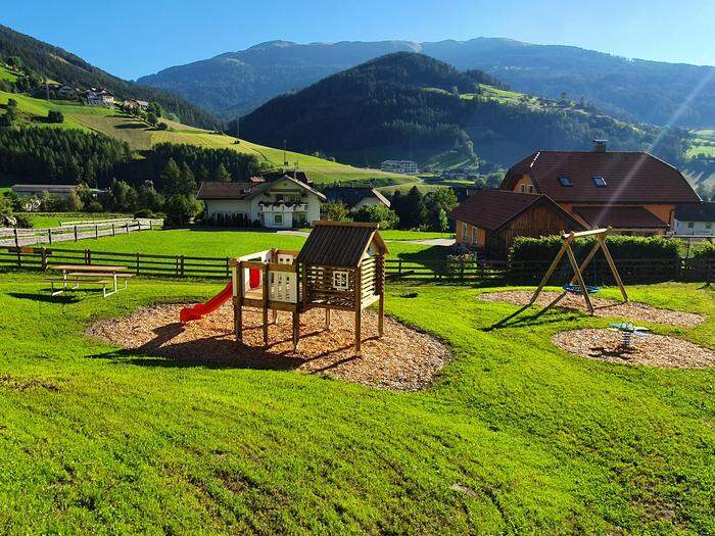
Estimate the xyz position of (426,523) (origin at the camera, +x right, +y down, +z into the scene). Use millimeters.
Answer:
(895, 3316, 6793)

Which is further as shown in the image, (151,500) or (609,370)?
(609,370)

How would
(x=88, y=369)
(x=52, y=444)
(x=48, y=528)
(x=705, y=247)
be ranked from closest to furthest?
(x=48, y=528) < (x=52, y=444) < (x=88, y=369) < (x=705, y=247)

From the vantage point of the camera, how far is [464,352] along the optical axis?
13.5m

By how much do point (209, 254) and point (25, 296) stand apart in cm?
1853

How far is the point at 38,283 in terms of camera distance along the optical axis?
2177 centimetres

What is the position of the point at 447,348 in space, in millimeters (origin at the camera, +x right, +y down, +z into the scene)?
(2391, 2134, 13836)

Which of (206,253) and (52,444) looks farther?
(206,253)

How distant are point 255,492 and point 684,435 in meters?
7.69

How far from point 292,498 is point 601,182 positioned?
1532 inches

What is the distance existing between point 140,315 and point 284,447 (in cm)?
980

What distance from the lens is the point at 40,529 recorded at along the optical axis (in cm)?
593

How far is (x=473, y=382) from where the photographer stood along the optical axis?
37.8 ft

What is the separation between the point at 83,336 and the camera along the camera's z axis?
13750 mm

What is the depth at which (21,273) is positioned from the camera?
83.9 feet

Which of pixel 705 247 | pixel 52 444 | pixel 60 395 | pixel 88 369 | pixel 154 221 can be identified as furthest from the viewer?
pixel 154 221

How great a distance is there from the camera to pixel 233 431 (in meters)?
8.38

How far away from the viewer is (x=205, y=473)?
725 cm

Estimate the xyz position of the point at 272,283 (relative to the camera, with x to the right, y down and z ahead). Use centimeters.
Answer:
(-224, 40, 1377)

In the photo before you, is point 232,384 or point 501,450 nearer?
point 501,450

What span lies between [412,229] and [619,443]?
64076mm

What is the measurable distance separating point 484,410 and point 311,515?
15.3ft

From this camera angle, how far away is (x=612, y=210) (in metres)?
37.6
